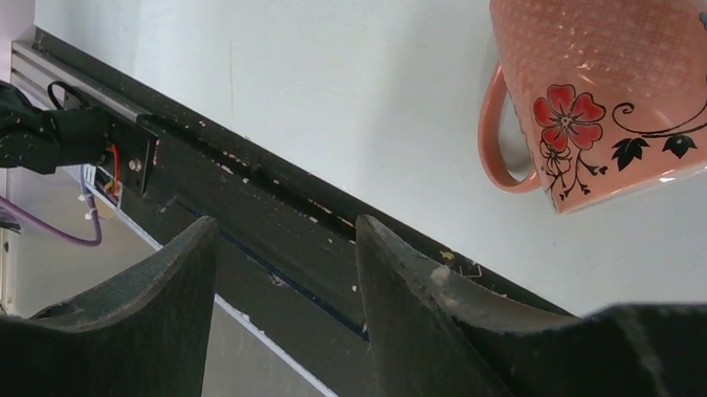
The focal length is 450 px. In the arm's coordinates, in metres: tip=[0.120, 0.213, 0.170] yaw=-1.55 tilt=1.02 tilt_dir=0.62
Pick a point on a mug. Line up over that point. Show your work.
Mug: at (613, 37)
Where the gripper would land: (467, 181)
Error right in the image: about 0.075 m
Error up in the image: about 0.064 m
Image right, in the arm's axes = (cos(yaw), sin(yaw)) = (cos(-1.55), sin(-1.55)) = (0.021, -1.000)
Image up, in the arm's axes = (-sin(yaw), cos(yaw)) = (1.000, 0.021)
Move = error right * image right + error up * image up = 0.075 * (0.021, -1.000) + 0.064 * (1.000, 0.021) = (0.066, -0.074) m
Goal = tip + move = (0.120, 0.213) + (0.066, -0.074) = (0.186, 0.139) m
Distance to move = sqrt(0.066^2 + (-0.074)^2) = 0.099 m
Lined up already (within 0.02 m)? 0.099 >= 0.02, so no
